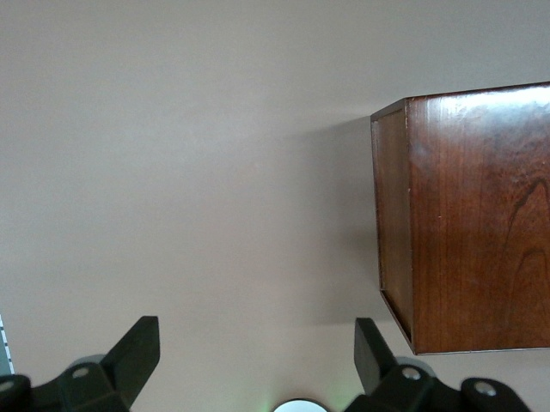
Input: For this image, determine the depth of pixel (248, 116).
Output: Maybe 24.4 in.
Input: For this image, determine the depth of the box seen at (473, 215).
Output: Maybe 16.4 in.
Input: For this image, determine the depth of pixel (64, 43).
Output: Maybe 24.4 in.
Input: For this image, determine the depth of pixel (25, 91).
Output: Maybe 25.2 in.
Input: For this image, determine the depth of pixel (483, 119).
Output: Maybe 15.6 in.
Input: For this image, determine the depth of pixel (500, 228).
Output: Maybe 16.4 in.
